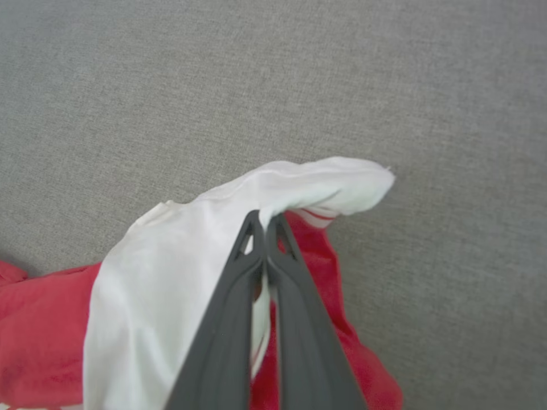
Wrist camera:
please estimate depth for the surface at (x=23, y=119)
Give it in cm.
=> Around 21.4 centimeters.
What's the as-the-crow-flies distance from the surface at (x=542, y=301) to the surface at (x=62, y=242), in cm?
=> Around 27.4 centimeters.
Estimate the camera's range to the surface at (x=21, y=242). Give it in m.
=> Around 0.190 meters.
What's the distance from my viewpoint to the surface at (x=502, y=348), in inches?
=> Around 5.0 inches.
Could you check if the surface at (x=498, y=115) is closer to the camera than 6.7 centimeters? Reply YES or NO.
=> NO.
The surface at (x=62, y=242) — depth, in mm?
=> Around 182 millimeters.
